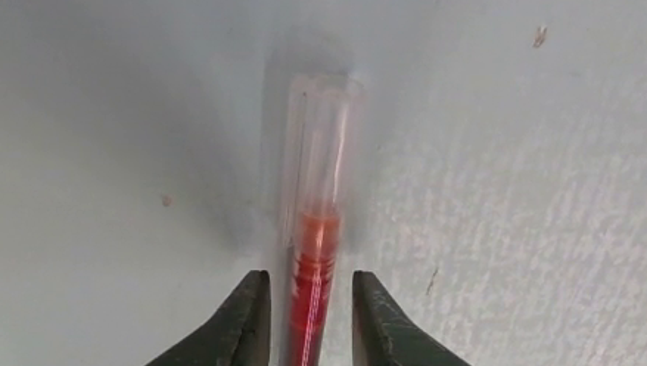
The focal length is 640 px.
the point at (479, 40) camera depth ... 5 inches
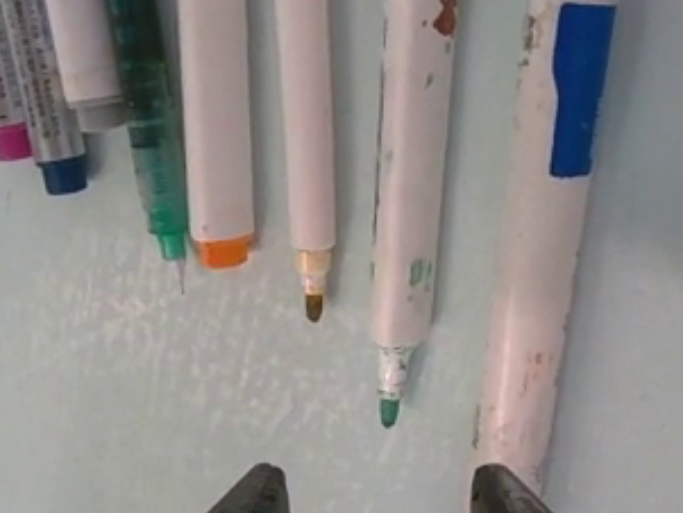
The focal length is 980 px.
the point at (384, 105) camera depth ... 7 inches
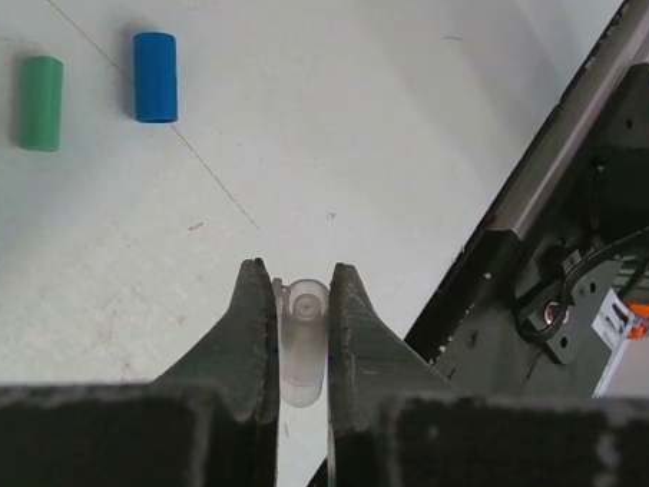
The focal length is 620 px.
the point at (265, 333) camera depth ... 4 inches
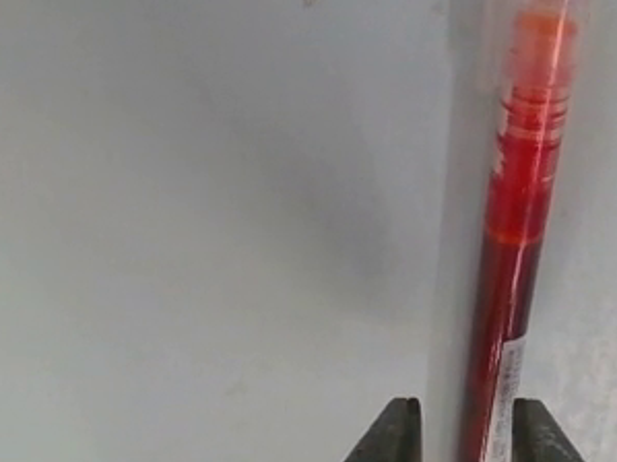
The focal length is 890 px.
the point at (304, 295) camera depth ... 6 inches
